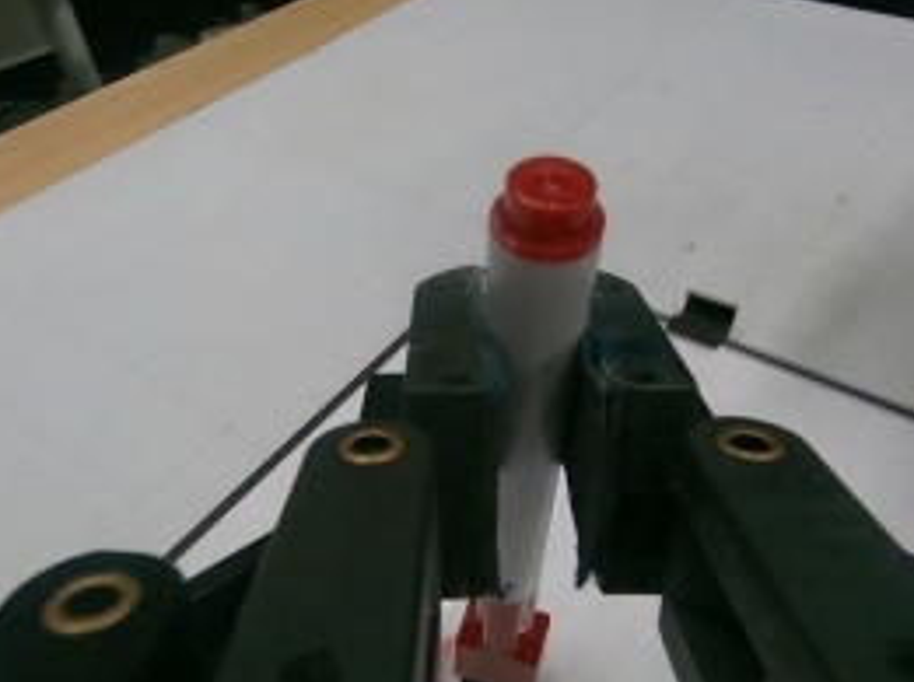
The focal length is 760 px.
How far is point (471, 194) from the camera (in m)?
0.290
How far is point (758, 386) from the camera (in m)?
0.213
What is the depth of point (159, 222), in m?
0.280
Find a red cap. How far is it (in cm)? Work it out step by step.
Location: (544, 215)
Edge pixels: (495, 209), (600, 209)
Apparent size = 600 − 495 = 105 px
Actual size ≈ 1.2 cm
Distance from the camera = focal length × actual size / apparent size = 760 × 1.2 / 105 = 8.7 cm
